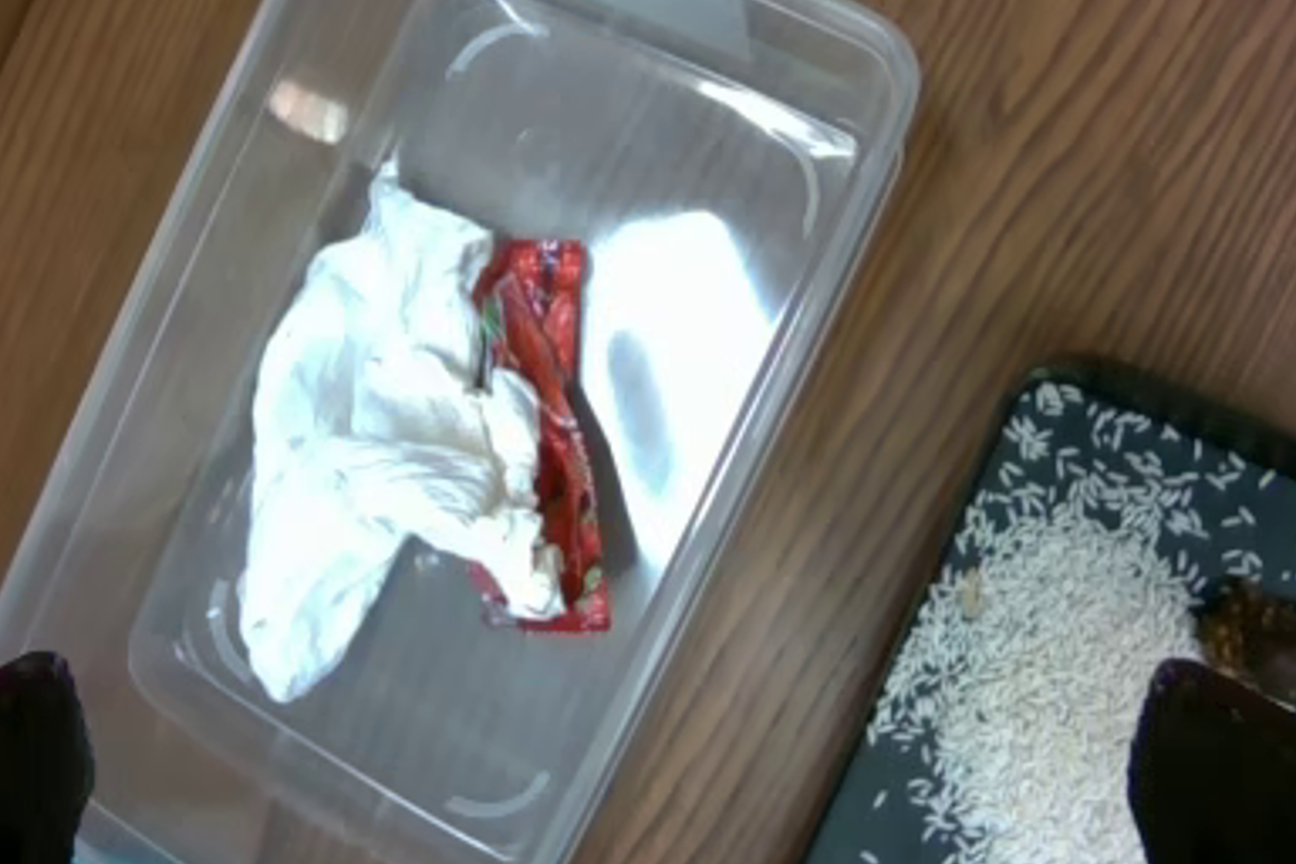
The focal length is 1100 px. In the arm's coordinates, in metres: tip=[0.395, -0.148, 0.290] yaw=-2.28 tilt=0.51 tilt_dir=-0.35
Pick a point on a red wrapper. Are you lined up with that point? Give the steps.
Red wrapper: pixel (528, 291)
Where the gripper would land: (772, 453)
Offset right in the image ~ -0.084 m
Offset up in the image ~ 0.057 m
Image right, in the arm's axes = (cos(yaw), sin(yaw)) = (cos(-2.28), sin(-2.28)) = (-0.651, -0.759)
Image up, in the arm's axes = (-sin(yaw), cos(yaw)) = (0.759, -0.651)
Move = offset right * image right + offset up * image up = -0.084 * (-0.651, -0.759) + 0.057 * (0.759, -0.651) = (0.098, 0.027) m
Target = tip + move = (0.395, -0.148) + (0.098, 0.027) = (0.493, -0.121) m
Distance to move = sqrt(0.098**2 + 0.027**2) = 0.102 m
Lined up (within 0.02 m)? 0.102 >= 0.02, so no
